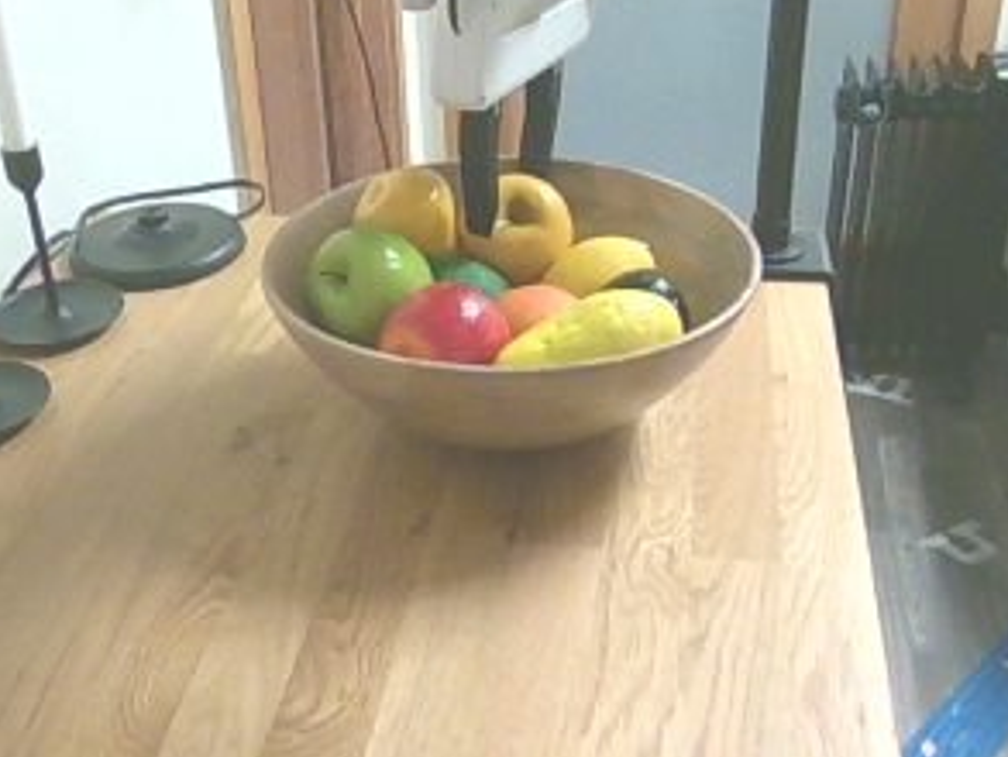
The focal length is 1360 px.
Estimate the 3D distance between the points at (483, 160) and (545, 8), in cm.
10.6
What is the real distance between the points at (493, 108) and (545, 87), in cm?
10.0
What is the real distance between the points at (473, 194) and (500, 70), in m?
0.095
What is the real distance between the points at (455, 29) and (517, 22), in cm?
6.3
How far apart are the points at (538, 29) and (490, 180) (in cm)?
10.1
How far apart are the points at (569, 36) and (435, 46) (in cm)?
15.3
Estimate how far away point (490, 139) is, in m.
0.865
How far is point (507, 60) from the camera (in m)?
0.840
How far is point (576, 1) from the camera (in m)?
0.926
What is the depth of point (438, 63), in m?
0.815
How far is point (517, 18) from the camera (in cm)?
84.7
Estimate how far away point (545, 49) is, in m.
0.893
